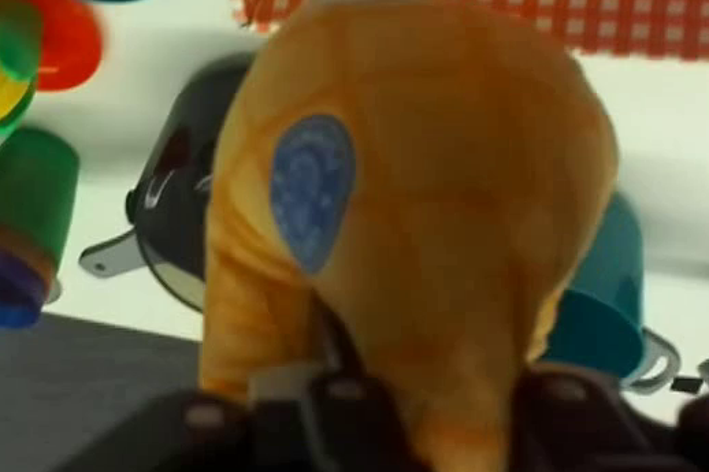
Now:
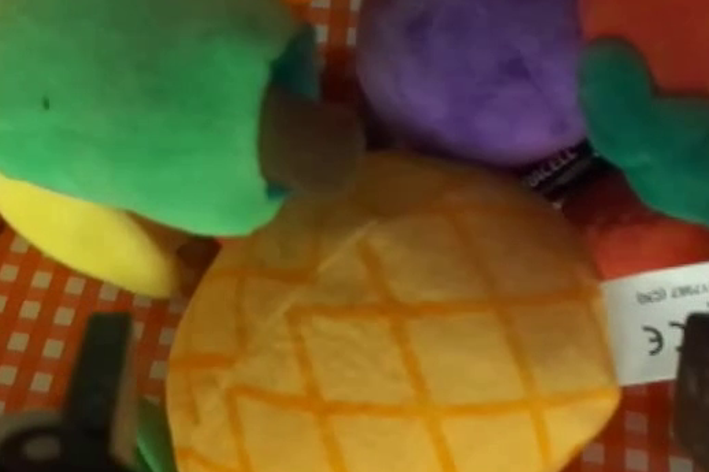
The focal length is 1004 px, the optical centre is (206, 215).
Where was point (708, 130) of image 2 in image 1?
out of view
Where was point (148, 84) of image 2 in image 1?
out of view
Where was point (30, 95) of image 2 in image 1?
out of view
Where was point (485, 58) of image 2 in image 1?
out of view
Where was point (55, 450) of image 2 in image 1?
on the gripper
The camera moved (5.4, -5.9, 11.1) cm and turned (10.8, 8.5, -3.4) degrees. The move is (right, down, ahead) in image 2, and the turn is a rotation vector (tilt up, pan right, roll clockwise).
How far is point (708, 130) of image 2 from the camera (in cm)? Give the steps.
Same point in image 1: out of view, so can't triangulate
Estimated depth ≈ 13.9 cm
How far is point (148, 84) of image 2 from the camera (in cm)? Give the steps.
Same point in image 1: out of view, so can't triangulate
Estimated depth ≈ 17.2 cm
